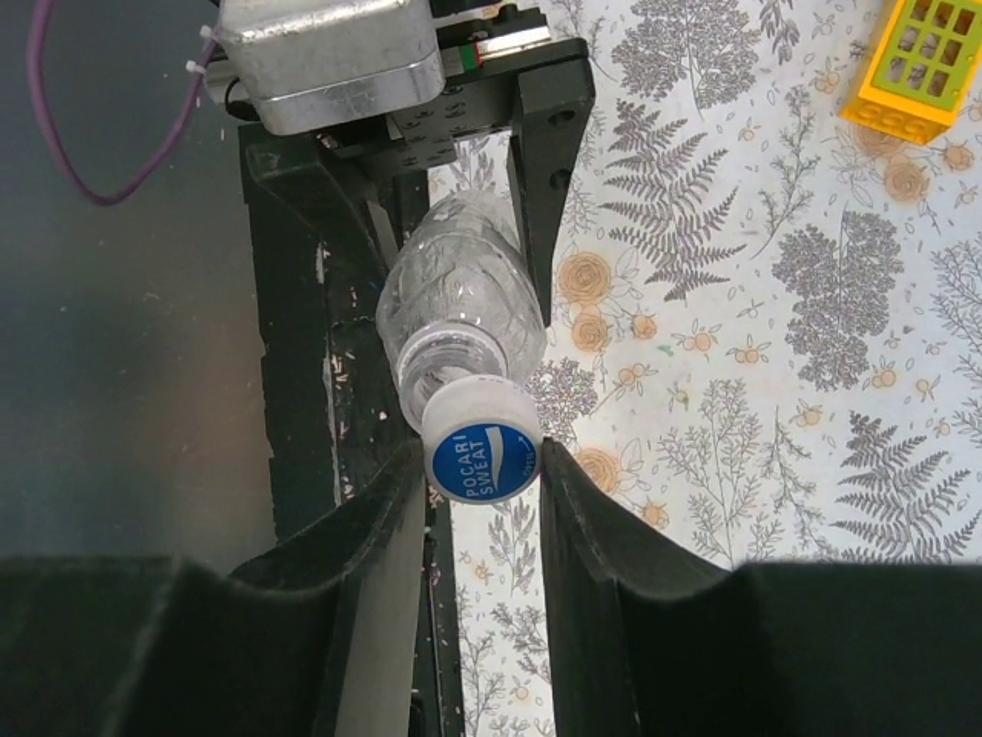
Tell me the width of the cap seen at (482, 430) in the real world. In inches, please.
About 1.1 inches

Taking depth into account, what's the distance between the bottle seen at (458, 318) and the blue label seen at (485, 461) in inches?
About 2.1 inches

the depth at the blue label seen at (485, 461) in inches?
About 5.7 inches

